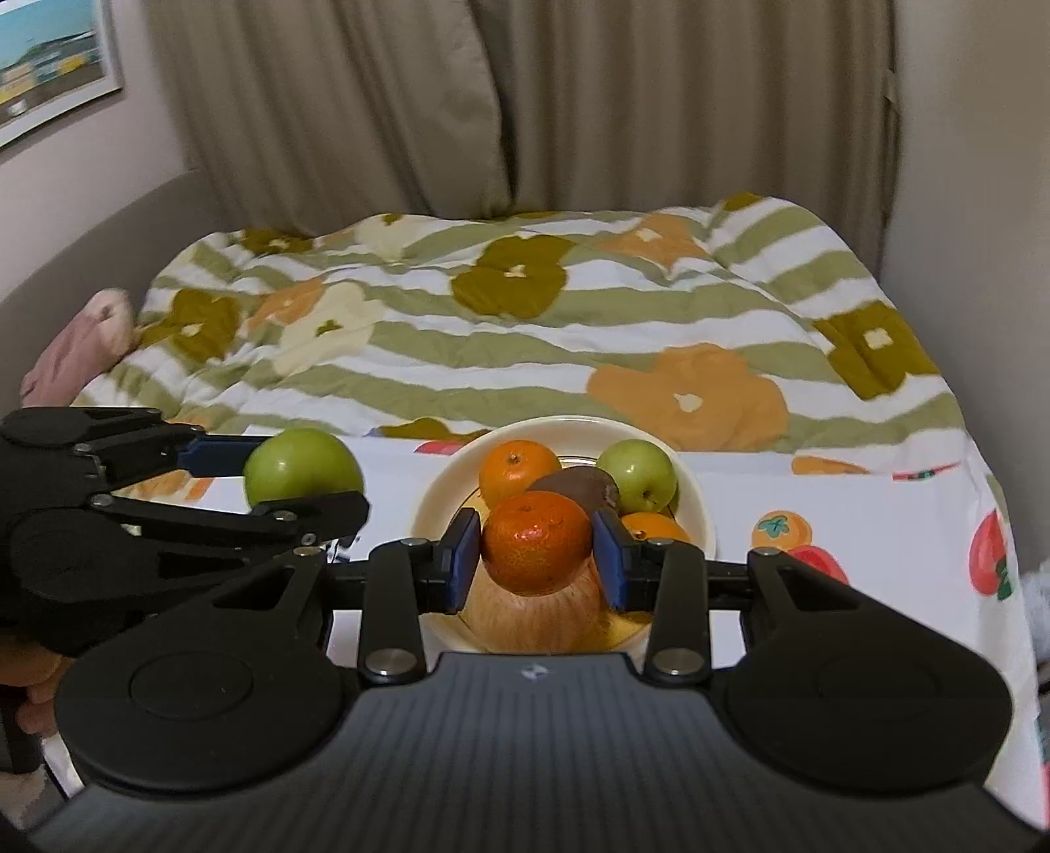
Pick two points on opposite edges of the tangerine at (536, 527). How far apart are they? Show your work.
True span ~ 3.1 cm
Opposite edges: (536, 491), (536, 595)
Span in pixels = 595 - 491 = 104 px
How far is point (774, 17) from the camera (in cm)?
78.8
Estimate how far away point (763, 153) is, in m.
1.05
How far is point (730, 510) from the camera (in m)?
0.33
